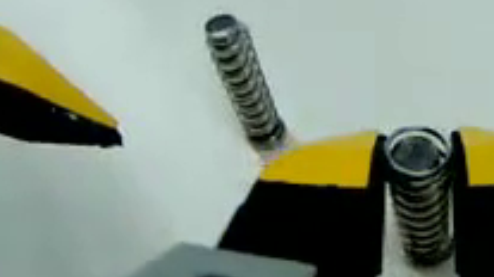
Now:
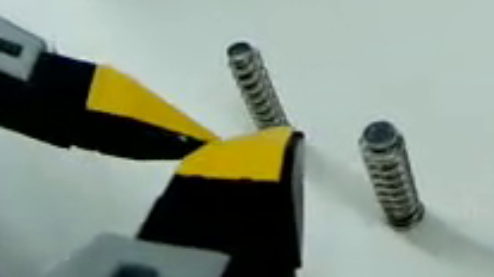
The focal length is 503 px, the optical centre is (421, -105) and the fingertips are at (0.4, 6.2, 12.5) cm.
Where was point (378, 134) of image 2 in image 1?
[413, 157]
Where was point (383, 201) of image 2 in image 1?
[405, 235]
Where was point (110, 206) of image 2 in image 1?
[43, 198]
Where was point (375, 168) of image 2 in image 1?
[403, 196]
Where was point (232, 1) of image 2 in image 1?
out of view
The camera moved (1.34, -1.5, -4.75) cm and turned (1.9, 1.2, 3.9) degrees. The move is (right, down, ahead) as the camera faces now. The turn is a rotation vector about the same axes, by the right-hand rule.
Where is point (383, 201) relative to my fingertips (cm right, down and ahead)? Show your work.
Match in image 1: (405, 235)
Lens distortion: noticeable, but triangulation still works here
With the camera's turn undone = (405, 235) rotated by (-1.9, -1.2, -3.9) degrees = (418, 261)
Disparity in y = 261 − 201 = 60 px
Pixels from centre = 261 − (-105) = 366 px
Depth = (focal length × move down − pixels from centre × move ahead) / disparity = (503 × (-1.5) − 366 × (-4.75)) / 60 = (-754.5 − (-1738.5)) / 60 = 984 / 60 = 16.4 cm
Right of the camera ≈ -1.5 cm
Down from the camera ≈ 11.5 cm
From the fingertips = (right, down, depth) − fingertips = (-1.5, 11.5, 16.4) − (0.4, 6.2, 12.5) = (-1.9, 5.3, 3.9) cm
Is that point where the fingertips would close? no
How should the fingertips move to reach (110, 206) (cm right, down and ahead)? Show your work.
Match in image 1: (43, 198)
Lens distortion: too large to triangulate
Estimated depth ≈ 17.3 cm
Right of the camera ≈ -15.0 cm
Down from the camera ≈ 15.0 cm
From the fingertips = (right, down, depth) − fingertips = (-15.0, 15.0, 17.3) − (0.4, 6.2, 12.5) = (-15.4, 8.8, 4.8) cm
Is that point where the fingertips would close? no
